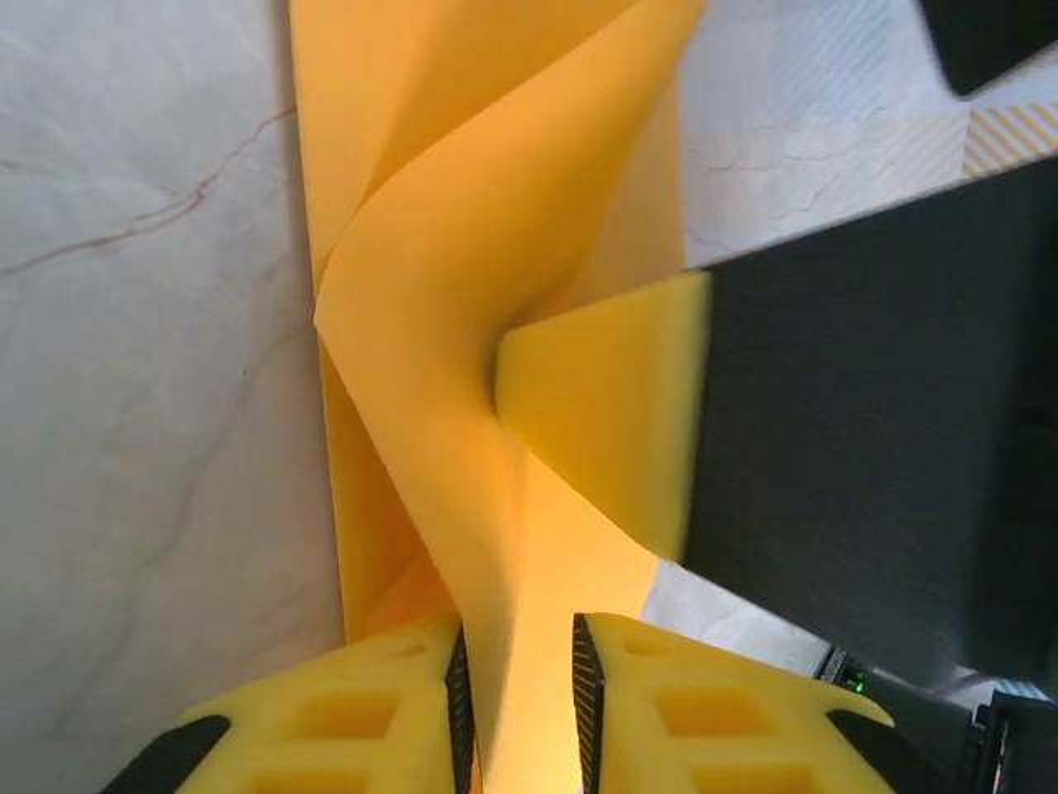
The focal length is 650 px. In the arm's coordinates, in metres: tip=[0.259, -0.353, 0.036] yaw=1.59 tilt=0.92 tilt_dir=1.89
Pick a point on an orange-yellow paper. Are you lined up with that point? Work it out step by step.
Orange-yellow paper: at (490, 139)
Spot straight below the gripper: (494, 631)
Gap right in the picture ≈ 0.010 m
Gap up in the picture ≈ 0.071 m
Picture right, in the arm's axes = (cos(yaw), sin(yaw)) = (cos(1.59), sin(1.59)) = (-0.019, 1.000)
Picture up, in the arm's axes = (-sin(yaw), cos(yaw)) = (-1.000, -0.019)
Move = gap right * picture right + gap up * picture up = 0.010 * (-0.019, 1.000) + 0.071 * (-1.000, -0.019) = (-0.071, 0.009) m
New position = tip + move = (0.259, -0.353) + (-0.071, 0.009) = (0.188, -0.344) m
Distance to move = sqrt((-0.071)^2 + 0.009^2) = 0.072 m
Lined up (within 0.02 m)? 0.072 >= 0.02, so no
